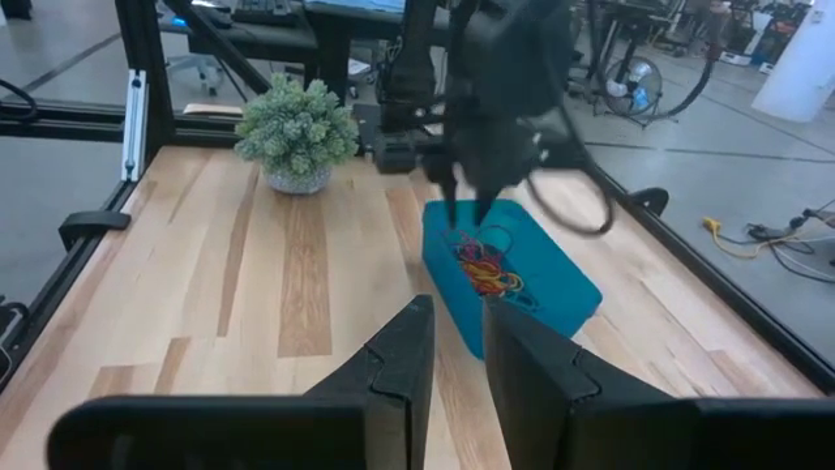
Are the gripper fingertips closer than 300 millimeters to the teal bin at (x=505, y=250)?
No.
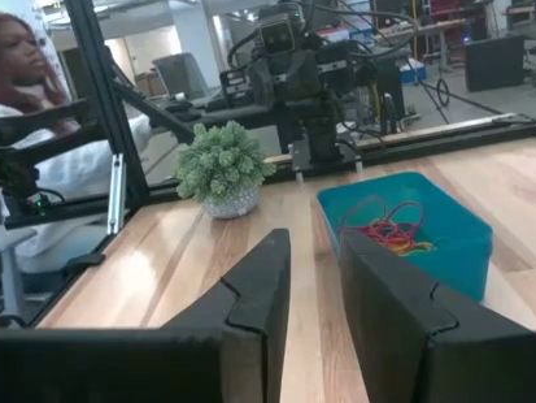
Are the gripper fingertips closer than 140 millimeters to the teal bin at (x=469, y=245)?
No.
